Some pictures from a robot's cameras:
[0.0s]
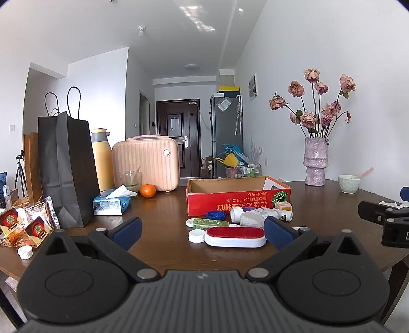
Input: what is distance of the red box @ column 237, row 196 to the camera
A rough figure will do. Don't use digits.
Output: fifty-six centimetres
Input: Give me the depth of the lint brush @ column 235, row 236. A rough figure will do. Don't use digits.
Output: thirty-eight centimetres
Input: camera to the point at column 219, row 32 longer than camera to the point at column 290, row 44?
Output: yes
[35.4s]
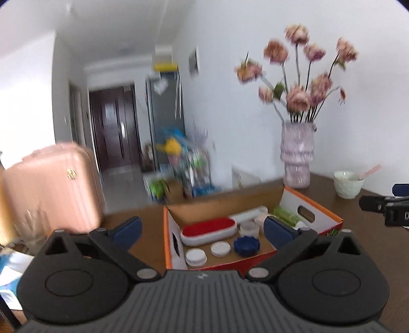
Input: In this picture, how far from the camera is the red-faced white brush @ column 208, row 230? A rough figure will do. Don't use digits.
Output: forty-one centimetres
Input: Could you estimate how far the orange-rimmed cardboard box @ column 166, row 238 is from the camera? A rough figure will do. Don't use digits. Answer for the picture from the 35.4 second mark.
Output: thirty-two centimetres
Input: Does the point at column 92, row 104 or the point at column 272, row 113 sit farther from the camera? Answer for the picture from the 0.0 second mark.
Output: the point at column 92, row 104
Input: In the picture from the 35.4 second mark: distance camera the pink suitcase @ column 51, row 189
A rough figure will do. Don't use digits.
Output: thirty-eight centimetres
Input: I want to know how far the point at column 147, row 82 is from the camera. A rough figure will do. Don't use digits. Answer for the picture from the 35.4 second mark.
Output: two hundred seventy-seven centimetres
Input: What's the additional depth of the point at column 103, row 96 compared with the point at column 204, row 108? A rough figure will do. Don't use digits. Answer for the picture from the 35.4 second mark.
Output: one hundred eighty-eight centimetres
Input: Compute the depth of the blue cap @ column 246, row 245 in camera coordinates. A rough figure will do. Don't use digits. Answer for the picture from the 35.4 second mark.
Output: thirty-five centimetres
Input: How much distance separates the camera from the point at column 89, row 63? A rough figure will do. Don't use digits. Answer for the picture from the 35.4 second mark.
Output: three hundred thirty-three centimetres
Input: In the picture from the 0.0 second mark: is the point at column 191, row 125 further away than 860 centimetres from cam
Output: no
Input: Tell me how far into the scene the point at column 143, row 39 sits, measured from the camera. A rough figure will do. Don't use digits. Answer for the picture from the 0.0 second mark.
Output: two hundred forty-nine centimetres
